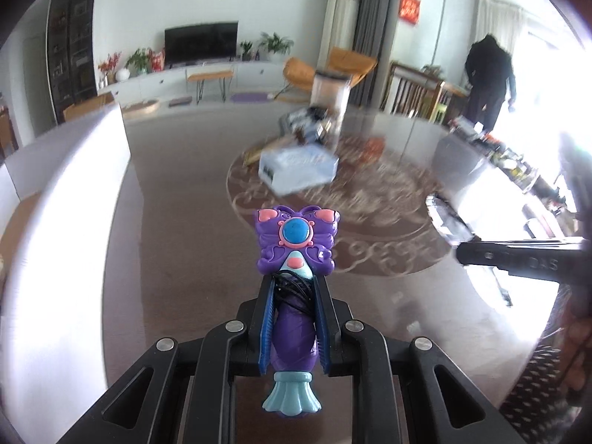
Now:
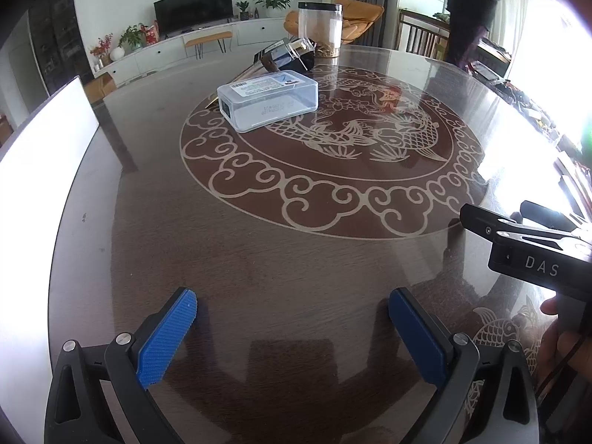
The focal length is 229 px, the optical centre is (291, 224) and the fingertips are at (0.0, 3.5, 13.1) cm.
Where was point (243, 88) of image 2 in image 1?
[284, 158]
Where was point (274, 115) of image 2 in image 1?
[305, 184]
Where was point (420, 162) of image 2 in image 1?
[407, 223]
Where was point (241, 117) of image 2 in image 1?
[282, 183]
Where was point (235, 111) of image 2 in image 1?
[278, 178]
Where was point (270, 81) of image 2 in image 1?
[302, 154]
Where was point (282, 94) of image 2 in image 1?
[312, 167]
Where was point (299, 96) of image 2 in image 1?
[323, 170]
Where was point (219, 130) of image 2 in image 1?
[260, 190]
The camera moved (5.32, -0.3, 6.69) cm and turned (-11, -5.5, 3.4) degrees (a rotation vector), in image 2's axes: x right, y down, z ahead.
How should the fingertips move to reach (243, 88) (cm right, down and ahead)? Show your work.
Match in image 1: (284, 158)
Lens distortion: too large to triangulate
Estimated depth: about 18.2 cm
Right of the camera: about -4.4 cm
Down from the camera: about -12.7 cm
Offset = (right, down, depth) - fingertips = (-4.4, -12.7, 18.2) - (0.0, 3.5, 13.1) = (-4.4, -16.2, 5.1) cm
Between the fingers? no
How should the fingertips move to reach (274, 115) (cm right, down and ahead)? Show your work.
Match in image 1: (305, 184)
Lens distortion: small
Corrected for the turn = (305, 184) rotated by (11, 5.5, -3.4) degrees = (325, 134)
Disparity in x = 325 - 274 = 51 px
Pixels from centre = 325 - 291 = 34 px
Depth = (focal length * move right - pixels from centre * move ahead) / disparity = (229 * 5.32 - 34 * 6.69) / 51 = (1218.28 - 227.46) / 51 = 990.82 / 51 = 19.4 cm
Right of the camera: about -1.6 cm
Down from the camera: about -10.0 cm
Offset = (right, down, depth) - fingertips = (-1.6, -10.0, 19.4) - (0.0, 3.5, 13.1) = (-1.6, -13.5, 6.3) cm
Between the fingers? no
